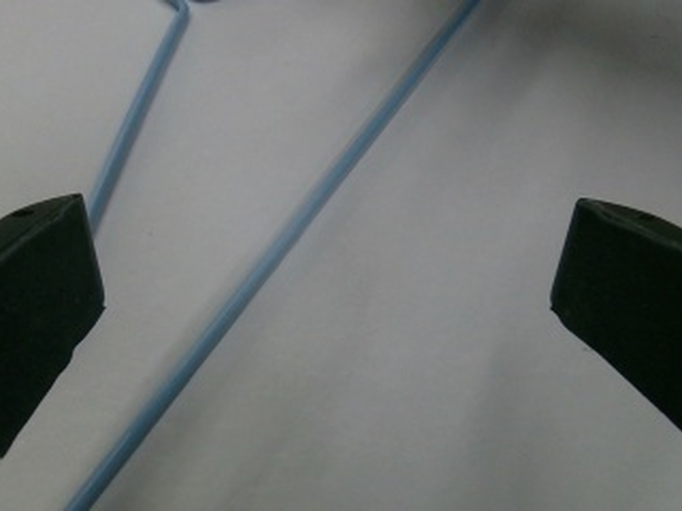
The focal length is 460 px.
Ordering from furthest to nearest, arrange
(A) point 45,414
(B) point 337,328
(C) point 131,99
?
(C) point 131,99
(B) point 337,328
(A) point 45,414

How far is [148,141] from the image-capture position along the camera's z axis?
0.164 m

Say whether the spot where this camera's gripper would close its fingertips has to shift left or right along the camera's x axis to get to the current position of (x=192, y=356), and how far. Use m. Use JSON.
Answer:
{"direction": "left", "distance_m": 0.039}

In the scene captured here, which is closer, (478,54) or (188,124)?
(188,124)

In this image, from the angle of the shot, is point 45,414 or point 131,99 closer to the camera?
point 45,414

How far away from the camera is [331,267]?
0.518 feet

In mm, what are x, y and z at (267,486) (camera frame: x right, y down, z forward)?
(-20, 63, 124)

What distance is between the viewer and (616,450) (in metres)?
0.151

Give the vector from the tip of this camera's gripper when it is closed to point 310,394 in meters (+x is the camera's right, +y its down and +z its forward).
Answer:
(-0.005, 0.046, 0.030)

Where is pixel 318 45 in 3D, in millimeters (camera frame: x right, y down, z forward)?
(-10, -93, 205)

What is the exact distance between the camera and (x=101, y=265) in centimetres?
14.0

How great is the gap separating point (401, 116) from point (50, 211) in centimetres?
15.3

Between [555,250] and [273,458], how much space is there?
12.7cm

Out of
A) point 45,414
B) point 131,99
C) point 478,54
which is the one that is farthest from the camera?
point 478,54

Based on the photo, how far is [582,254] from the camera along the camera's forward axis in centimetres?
8.7

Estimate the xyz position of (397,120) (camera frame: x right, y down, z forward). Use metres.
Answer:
(0.023, -0.056, 0.195)

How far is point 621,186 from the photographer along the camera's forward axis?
8.04 inches

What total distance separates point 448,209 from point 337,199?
1.69 inches

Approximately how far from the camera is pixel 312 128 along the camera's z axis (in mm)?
183

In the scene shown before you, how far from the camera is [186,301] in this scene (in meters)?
0.142

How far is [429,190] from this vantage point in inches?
7.16

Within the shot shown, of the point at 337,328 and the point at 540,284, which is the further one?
the point at 540,284

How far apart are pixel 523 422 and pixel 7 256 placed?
144mm

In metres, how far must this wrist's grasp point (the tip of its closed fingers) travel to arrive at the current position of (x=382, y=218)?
0.067

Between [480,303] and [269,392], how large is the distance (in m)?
0.079

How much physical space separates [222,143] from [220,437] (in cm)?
10.4

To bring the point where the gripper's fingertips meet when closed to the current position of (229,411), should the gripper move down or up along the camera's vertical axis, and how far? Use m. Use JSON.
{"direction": "down", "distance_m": 0.049}
